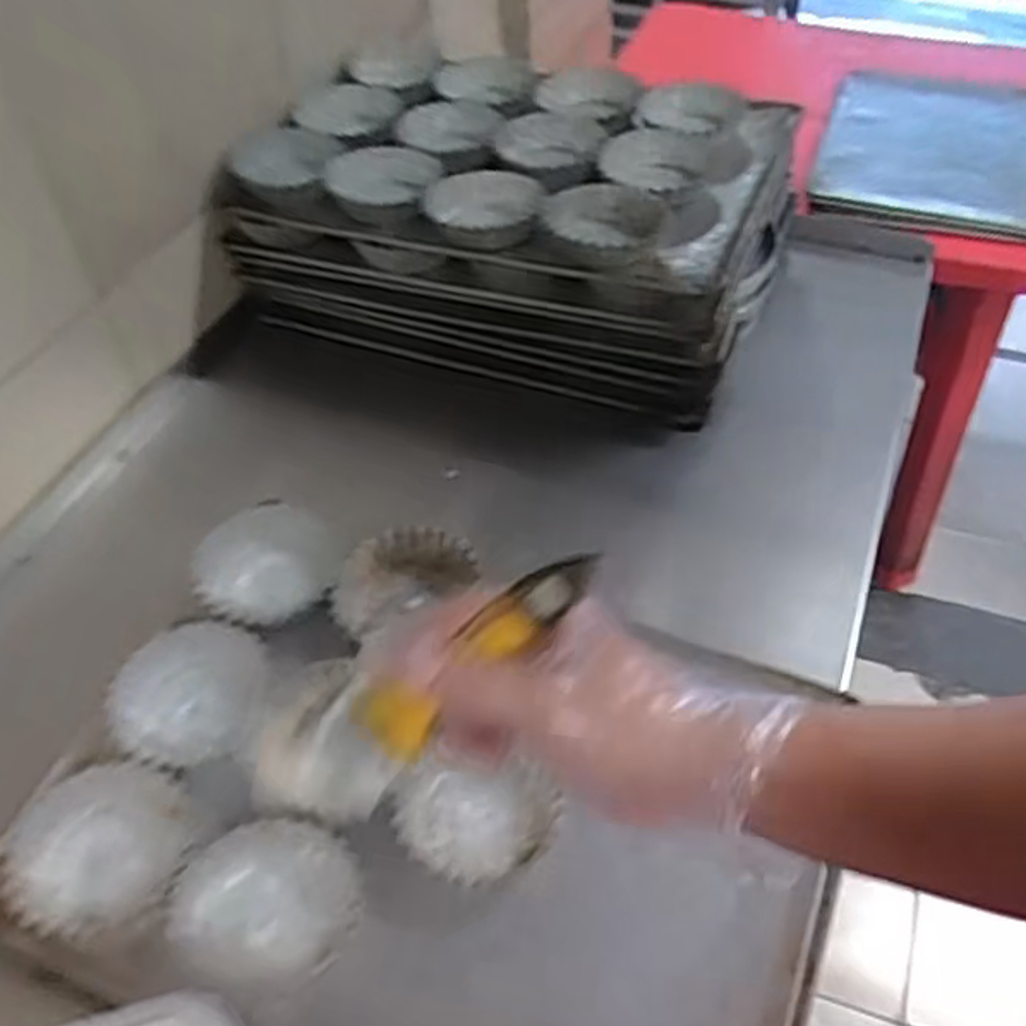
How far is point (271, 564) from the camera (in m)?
0.669
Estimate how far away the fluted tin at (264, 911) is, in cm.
53.5
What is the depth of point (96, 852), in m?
0.547
